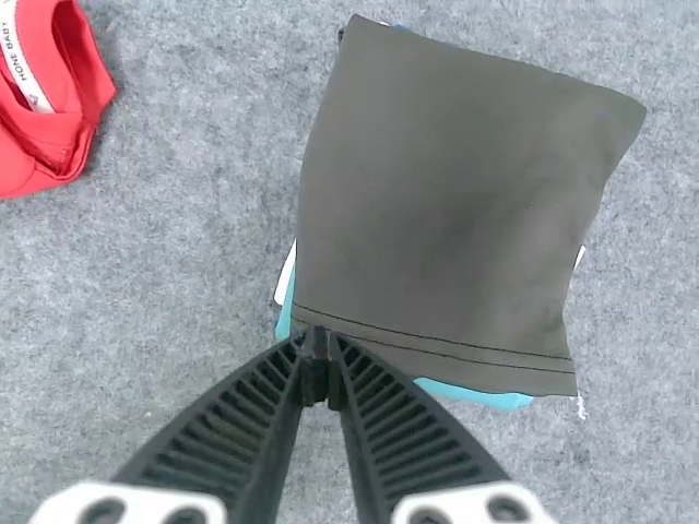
I'd like to know the distance between the dark olive shirt at <448, 218> and the teal shirt at <494, 400>. Report lengths in inches. Digits only. 3.8
Looking at this photo, what's the depth of the point at <556, 241>, in inches? Digits only. 9.8
The point at <239, 73> and the point at <360, 294>: distance, in inches? Digits only. 6.0
between the point at <649, 140> and the dark olive shirt at <448, 218> which is further from camera point at <649, 140>
depth from camera for the teal shirt at <494, 400>
Report lengths in inches. Digits only. 10.0
How far does the camera sit from the point at <123, 193>, in inches? Digits only. 10.6
